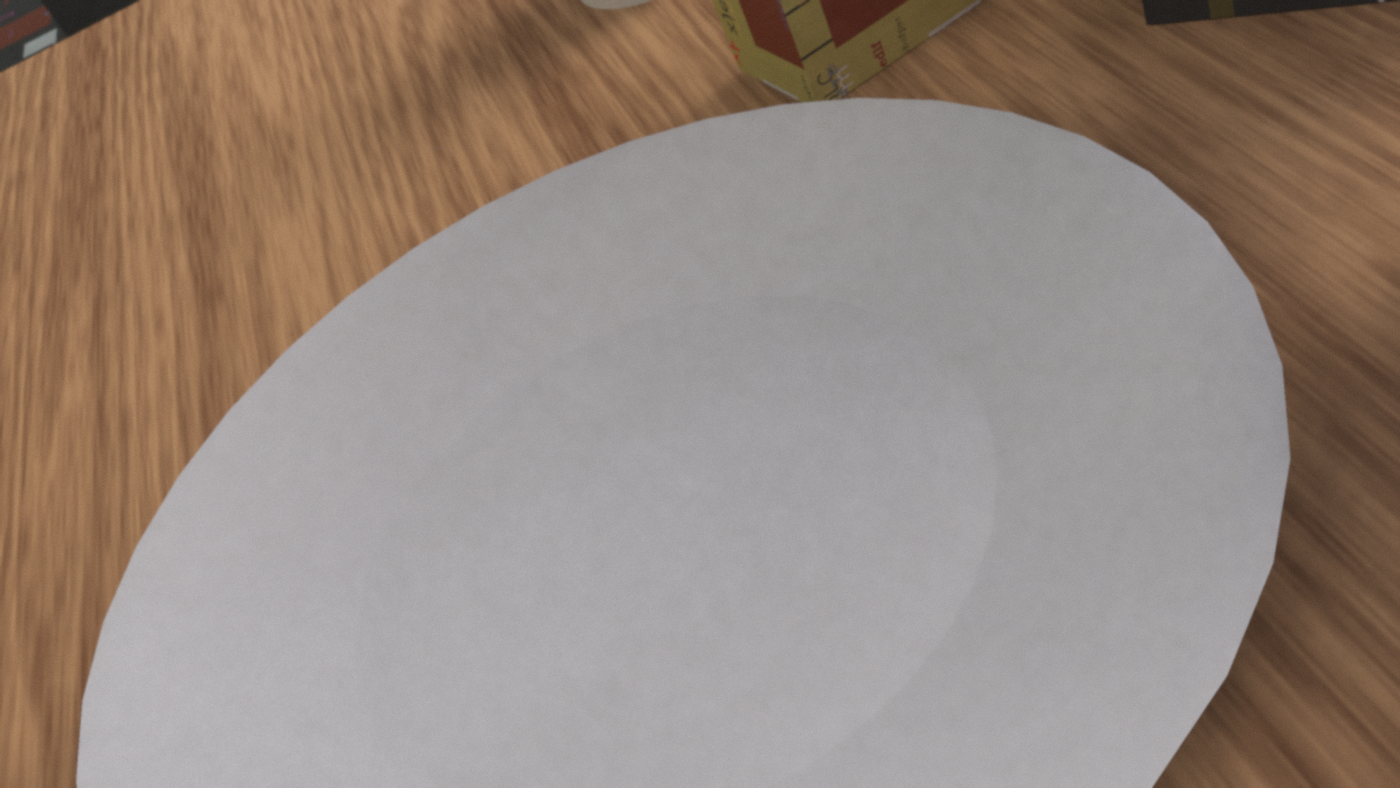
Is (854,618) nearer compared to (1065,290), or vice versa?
(854,618)

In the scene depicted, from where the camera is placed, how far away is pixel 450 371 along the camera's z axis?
0.995 ft

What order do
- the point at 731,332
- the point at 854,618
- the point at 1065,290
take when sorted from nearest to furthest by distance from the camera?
the point at 854,618 → the point at 1065,290 → the point at 731,332

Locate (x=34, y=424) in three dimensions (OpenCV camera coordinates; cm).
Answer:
(-17.1, 0.8, 36.8)

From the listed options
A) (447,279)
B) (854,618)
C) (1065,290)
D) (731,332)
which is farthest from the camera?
(447,279)

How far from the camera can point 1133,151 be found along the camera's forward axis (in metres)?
0.288

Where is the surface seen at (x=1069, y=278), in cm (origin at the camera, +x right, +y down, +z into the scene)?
(6.4, -2.0, 24.9)

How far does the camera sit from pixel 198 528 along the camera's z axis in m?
0.282

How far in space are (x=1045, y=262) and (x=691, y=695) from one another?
99 mm

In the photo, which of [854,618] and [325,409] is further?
[325,409]

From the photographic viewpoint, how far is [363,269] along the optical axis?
0.364 metres

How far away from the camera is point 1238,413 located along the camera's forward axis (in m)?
0.208

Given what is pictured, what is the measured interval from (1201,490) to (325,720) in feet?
0.486

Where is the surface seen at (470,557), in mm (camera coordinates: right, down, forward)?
(-43, 30, 266)

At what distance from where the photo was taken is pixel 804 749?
0.211 m

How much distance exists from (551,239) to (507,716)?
0.388ft

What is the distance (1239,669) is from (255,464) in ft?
0.627

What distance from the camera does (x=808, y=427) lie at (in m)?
0.259

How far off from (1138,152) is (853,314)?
0.068 meters

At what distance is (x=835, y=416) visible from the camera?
0.258 m

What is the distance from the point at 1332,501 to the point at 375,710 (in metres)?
0.158

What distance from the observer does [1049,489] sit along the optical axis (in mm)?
224

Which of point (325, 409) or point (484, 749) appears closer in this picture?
point (484, 749)
